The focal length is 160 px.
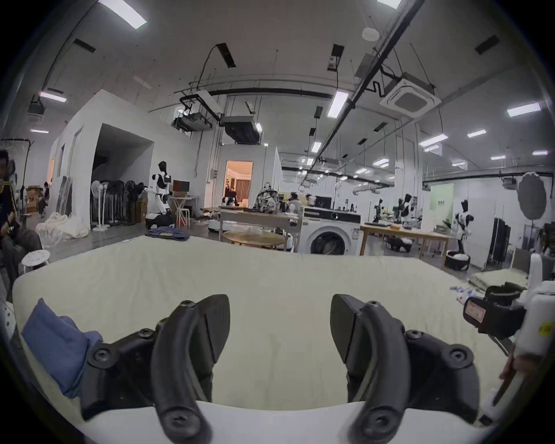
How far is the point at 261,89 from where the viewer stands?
326.4cm

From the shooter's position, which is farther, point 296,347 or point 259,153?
point 259,153

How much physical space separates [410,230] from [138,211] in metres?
5.868

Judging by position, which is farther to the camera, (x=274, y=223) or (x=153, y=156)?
(x=153, y=156)

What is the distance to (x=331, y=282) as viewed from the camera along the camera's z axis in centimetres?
63.1

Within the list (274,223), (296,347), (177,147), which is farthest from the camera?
(177,147)

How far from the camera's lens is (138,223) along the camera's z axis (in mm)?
3374

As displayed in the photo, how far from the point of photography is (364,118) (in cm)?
588.4

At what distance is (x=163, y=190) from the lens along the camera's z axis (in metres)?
3.117

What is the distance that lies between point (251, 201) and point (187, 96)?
14.643 ft

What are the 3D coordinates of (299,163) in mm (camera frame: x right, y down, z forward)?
(1160, -3202, 8477)

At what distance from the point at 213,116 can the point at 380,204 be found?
7270mm

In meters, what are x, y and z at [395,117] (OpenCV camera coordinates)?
(5.032, -4.500, 4.944)

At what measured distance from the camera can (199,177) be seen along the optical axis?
5.672 meters

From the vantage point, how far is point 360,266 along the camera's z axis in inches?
32.81

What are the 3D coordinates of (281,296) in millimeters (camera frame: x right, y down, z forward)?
(12, 243, 503)

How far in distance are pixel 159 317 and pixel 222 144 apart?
7238mm

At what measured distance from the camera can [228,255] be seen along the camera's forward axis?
2.665 ft

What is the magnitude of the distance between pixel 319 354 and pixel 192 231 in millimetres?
3957

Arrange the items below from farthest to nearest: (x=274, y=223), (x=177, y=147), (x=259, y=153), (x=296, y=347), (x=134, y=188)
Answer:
(x=259, y=153) → (x=177, y=147) → (x=134, y=188) → (x=274, y=223) → (x=296, y=347)

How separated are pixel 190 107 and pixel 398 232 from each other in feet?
20.375

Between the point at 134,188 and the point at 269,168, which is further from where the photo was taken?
the point at 269,168

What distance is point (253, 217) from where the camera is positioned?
1.635 m
